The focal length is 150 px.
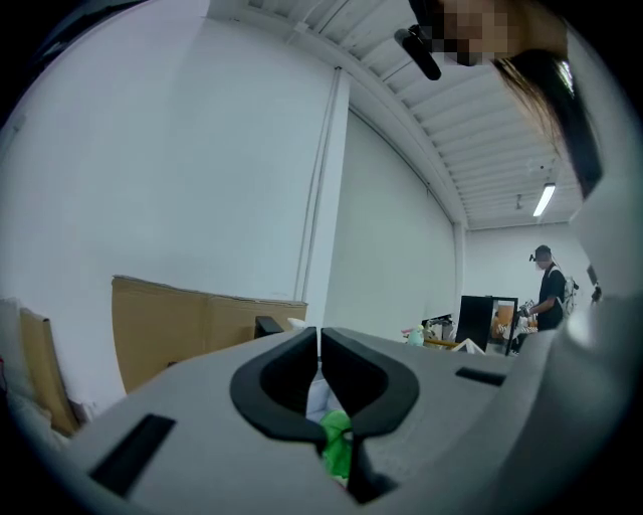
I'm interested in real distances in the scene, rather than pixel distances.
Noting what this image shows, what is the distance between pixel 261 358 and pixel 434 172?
271.2 centimetres

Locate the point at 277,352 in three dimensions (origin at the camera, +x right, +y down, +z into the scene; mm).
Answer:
(-22, 49, 66)

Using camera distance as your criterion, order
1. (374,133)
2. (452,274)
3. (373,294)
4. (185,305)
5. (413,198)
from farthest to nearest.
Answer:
(452,274) → (413,198) → (374,133) → (373,294) → (185,305)

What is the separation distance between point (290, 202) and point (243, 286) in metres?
0.335

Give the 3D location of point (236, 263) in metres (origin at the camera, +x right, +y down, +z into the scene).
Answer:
(-0.259, 0.026, 0.427)

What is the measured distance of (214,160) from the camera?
38.7 centimetres

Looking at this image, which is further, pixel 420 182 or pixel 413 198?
pixel 420 182

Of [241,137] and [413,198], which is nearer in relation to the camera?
[241,137]

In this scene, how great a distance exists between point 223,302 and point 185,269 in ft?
0.479

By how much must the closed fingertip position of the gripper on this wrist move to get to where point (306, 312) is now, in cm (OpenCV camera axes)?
(-5.9, 15.4, 41.1)

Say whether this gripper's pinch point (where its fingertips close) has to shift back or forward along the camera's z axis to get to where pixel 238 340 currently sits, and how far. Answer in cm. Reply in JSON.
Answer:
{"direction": "forward", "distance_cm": 27.0}

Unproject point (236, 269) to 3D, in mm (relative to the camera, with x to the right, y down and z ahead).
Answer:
(-259, 44, 426)

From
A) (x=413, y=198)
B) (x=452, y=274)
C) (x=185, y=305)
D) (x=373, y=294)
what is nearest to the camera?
(x=185, y=305)

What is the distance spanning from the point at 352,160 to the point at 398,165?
840 millimetres

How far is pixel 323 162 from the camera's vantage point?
621 mm

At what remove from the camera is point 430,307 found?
1824 millimetres

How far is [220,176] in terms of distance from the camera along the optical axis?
401 mm

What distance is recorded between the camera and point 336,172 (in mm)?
634

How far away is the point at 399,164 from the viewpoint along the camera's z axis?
148.0 centimetres

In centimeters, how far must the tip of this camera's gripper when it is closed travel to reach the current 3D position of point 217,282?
42.1

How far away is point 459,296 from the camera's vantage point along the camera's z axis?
2594mm

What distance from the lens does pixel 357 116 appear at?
1.125 metres

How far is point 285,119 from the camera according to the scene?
1.755 feet

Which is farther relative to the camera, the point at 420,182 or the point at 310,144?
the point at 420,182

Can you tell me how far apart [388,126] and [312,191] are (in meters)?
1.486

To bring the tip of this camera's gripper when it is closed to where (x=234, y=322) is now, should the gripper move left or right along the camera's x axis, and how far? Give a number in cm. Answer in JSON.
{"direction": "left", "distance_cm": 25.9}

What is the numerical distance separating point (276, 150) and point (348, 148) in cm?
73.7
